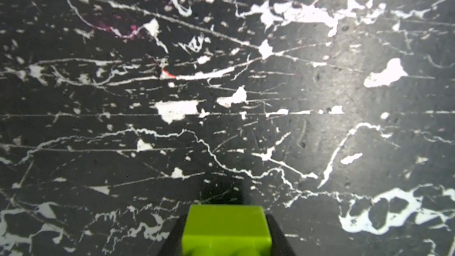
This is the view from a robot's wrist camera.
What's the distance between the gripper's fingertips and the lime green brick at (x=226, y=233)? In cm, please. Answer: approx 2.0 centimeters
